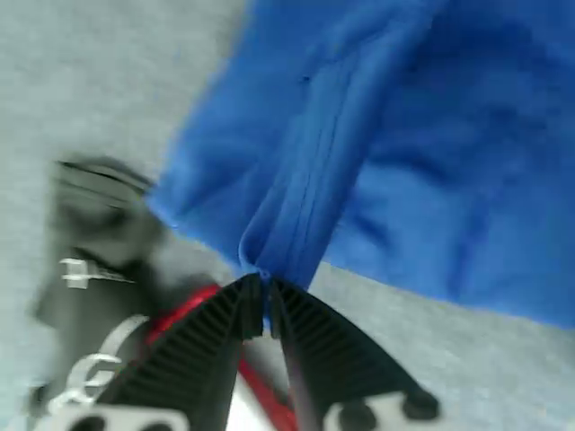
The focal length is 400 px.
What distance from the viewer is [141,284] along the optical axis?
0.940 ft

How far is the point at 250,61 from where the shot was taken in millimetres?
219

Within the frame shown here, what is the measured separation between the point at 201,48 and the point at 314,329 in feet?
0.659

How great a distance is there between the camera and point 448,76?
198 millimetres

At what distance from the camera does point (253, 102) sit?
0.215 meters

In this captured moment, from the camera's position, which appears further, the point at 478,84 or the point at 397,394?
the point at 478,84

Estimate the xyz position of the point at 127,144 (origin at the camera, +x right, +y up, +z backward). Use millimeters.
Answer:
(-108, 49, -276)

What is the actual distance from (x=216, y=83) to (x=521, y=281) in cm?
19.7

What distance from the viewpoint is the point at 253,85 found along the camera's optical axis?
0.216m

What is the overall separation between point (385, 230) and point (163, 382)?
0.503 feet

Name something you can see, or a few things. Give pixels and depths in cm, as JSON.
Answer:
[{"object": "dark shirt", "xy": [100, 233], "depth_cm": 25.5}]

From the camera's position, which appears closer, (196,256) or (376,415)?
(376,415)

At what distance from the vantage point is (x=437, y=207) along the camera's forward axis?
0.204m

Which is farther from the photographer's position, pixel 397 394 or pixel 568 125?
pixel 568 125

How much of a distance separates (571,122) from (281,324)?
0.166 meters

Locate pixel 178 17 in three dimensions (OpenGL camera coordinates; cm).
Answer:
(-6.5, 12.1, -24.7)

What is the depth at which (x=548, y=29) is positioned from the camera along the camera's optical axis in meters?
0.179

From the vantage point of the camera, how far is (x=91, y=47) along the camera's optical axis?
270 millimetres
